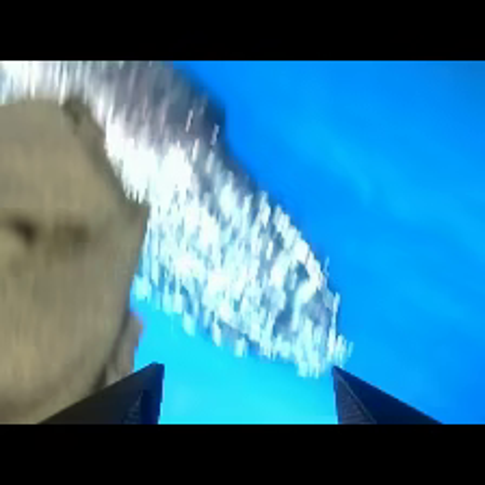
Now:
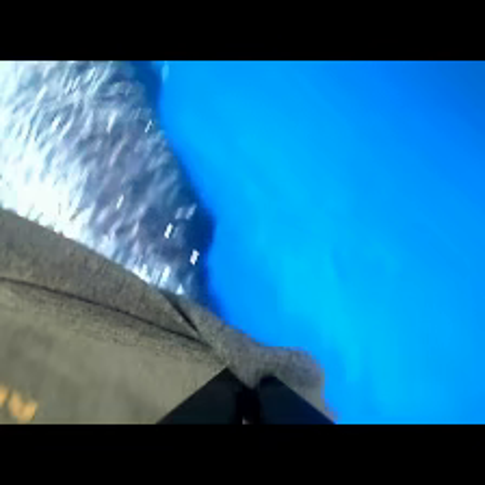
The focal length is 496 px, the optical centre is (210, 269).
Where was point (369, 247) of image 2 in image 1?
[369, 90]
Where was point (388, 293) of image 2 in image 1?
[392, 125]
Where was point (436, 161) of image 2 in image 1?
out of view
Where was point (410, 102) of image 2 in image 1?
out of view
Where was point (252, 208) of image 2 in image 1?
[264, 75]
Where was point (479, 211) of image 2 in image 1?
out of view
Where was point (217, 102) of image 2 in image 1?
out of view
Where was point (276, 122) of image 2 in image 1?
out of view
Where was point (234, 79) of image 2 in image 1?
out of view
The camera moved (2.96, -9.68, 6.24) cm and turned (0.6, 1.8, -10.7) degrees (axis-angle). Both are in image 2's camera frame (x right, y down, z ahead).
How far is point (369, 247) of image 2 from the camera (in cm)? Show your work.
Same point in image 1: (369, 90)
Lens distortion: small
Without the rotation = (369, 90) rotated by (-0.6, -1.8, 10.7) degrees = (381, 128)
Parallax in y = 128 - 247 = -119 px
Pixels from centre = 128 - 269 = -141 px
Depth = (focal length * move down - pixels from centre * move ahead) / parallax = (496 * (-9.68) - (-141) * 6.24) / (-119) = (-4801.28 - (-879.84)) / (-119) = -3921.44 / (-119) = 33.0 cm
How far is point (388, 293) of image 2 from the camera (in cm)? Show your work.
Same point in image 1: (392, 125)
Lens distortion: small
Without the rotation = (392, 125) rotated by (-0.6, -1.8, 10.7) degrees = (397, 167)
Parallax in y = 167 - 293 = -126 px
Pixels from centre = 167 - 269 = -102 px
Depth = (focal length * move down - pixels from centre * move ahead) / parallax = (496 * (-9.68) - (-102) * 6.24) / (-126) = (-4801.28 - (-636.48)) / (-126) = -4164.8 / (-126) = 33.1 cm
